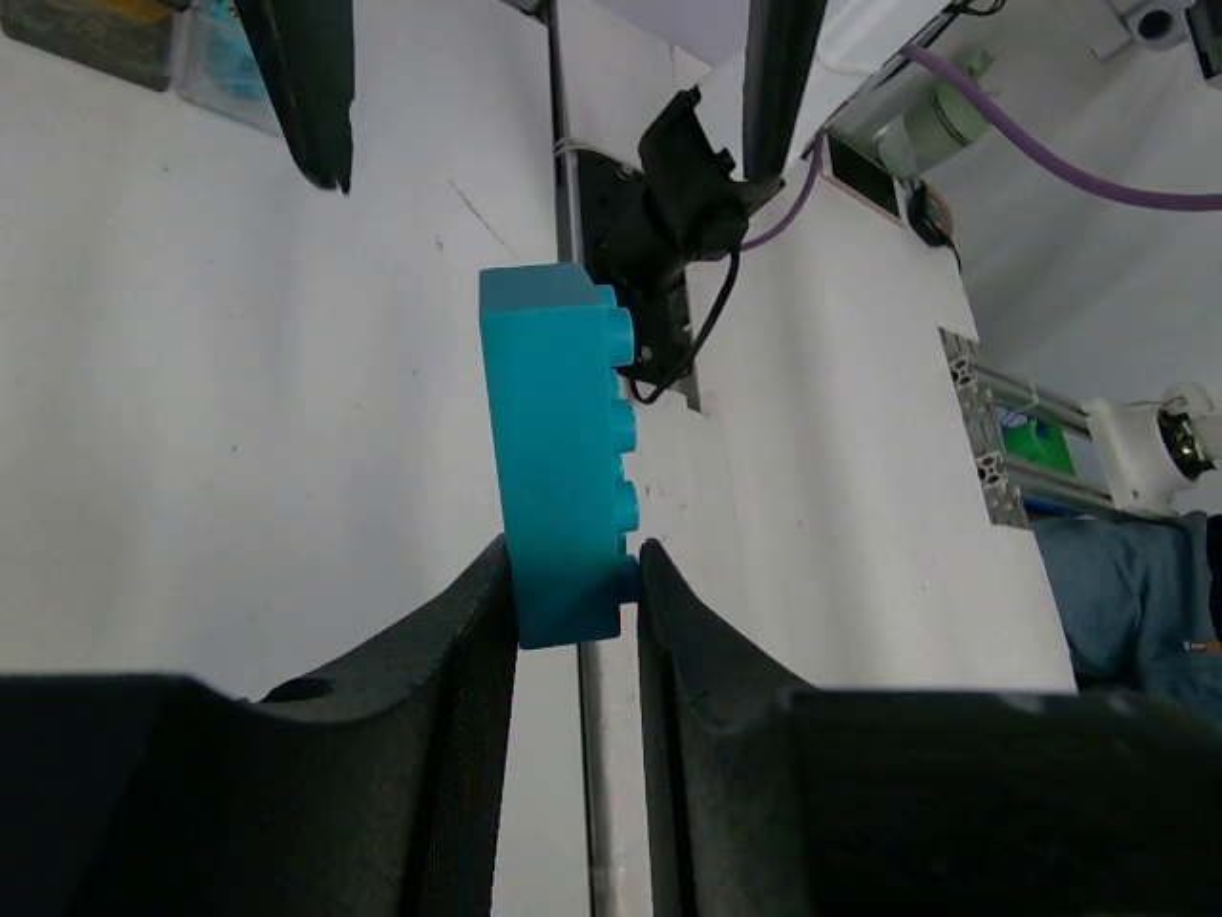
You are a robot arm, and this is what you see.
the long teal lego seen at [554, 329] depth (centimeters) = 11.2
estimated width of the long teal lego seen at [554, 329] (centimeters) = 2.3
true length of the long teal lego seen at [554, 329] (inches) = 2.6
